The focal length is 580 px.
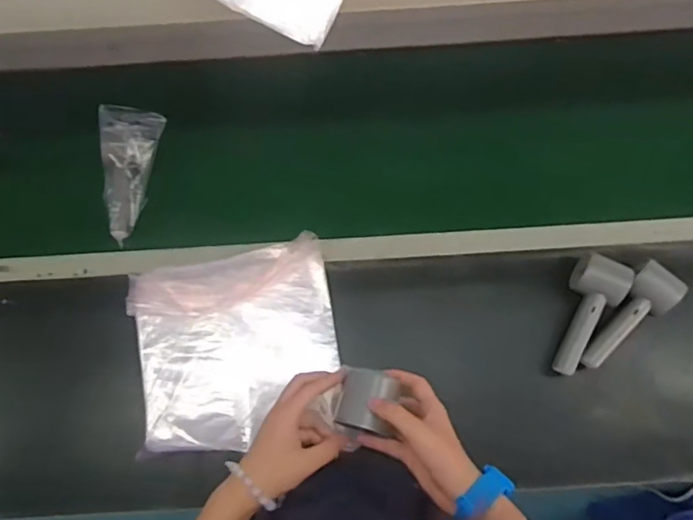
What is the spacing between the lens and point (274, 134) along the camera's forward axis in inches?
37.32

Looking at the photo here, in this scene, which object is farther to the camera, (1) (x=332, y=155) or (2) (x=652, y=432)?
(1) (x=332, y=155)

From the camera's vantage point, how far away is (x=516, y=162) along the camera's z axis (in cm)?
98.5

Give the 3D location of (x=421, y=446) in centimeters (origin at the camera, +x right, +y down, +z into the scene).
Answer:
(6.6, 16.7, 52.5)

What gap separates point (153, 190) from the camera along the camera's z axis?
877mm

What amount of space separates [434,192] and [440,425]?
0.552 metres

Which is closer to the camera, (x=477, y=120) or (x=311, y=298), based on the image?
(x=311, y=298)

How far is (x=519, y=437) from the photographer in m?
0.759

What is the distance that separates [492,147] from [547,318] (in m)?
0.336

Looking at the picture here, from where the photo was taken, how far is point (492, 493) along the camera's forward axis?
49.0cm

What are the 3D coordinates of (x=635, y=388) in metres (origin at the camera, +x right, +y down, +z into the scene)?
(0.359, 0.160, 0.750)

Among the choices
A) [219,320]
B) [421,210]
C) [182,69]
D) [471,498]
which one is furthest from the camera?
[421,210]

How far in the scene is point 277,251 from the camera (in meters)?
0.755

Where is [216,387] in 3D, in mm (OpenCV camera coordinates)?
(-161, 158, 706)

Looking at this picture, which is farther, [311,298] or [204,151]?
[204,151]

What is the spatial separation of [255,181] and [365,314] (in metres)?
0.326

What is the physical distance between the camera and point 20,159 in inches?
32.60

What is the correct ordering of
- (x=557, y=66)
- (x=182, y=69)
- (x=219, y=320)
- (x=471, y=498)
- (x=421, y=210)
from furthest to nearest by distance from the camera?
(x=421, y=210)
(x=557, y=66)
(x=182, y=69)
(x=219, y=320)
(x=471, y=498)

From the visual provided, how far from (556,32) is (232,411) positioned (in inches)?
28.77

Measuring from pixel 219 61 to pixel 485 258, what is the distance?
1.597 ft

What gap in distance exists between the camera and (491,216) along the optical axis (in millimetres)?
1011

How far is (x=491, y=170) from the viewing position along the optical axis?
39.29 inches

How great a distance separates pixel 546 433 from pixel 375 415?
30.6cm
